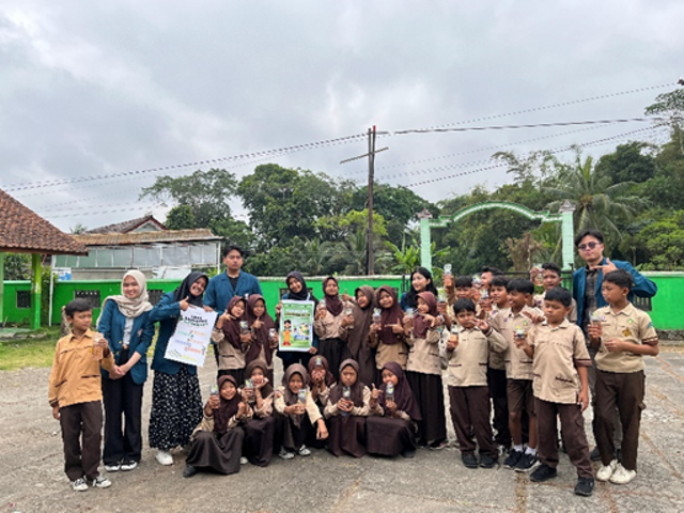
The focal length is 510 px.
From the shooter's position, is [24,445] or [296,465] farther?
[24,445]

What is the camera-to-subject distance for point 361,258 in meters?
30.1

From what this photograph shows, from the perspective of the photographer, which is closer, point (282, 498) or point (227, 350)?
point (282, 498)

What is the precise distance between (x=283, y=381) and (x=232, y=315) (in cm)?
77

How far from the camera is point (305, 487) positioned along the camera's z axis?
386 centimetres

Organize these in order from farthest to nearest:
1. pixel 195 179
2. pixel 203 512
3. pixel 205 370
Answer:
pixel 195 179 → pixel 205 370 → pixel 203 512

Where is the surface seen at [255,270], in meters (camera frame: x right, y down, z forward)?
(-5.29, 0.89, 31.52)

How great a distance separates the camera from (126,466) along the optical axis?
4238 mm

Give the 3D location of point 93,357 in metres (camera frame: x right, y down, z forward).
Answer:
(-1.89, 0.77, 3.91)

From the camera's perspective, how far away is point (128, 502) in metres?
3.64

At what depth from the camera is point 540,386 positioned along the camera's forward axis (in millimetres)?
3844

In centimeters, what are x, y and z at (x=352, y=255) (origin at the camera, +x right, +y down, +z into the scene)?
(60, -3, 3050)

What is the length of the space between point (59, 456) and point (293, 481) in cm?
234

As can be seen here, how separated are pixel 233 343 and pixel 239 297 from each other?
429 millimetres

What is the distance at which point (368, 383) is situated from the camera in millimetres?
5027

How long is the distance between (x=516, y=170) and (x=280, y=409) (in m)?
36.2

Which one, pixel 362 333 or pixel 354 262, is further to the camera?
pixel 354 262

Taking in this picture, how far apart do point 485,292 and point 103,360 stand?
3.27 m

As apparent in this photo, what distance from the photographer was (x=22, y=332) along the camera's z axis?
14.4 meters

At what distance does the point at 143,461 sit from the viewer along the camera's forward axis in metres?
4.46

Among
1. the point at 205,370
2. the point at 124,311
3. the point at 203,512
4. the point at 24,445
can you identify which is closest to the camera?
the point at 203,512

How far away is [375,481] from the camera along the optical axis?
3.96 metres

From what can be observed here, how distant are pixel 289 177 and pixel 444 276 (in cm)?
3725
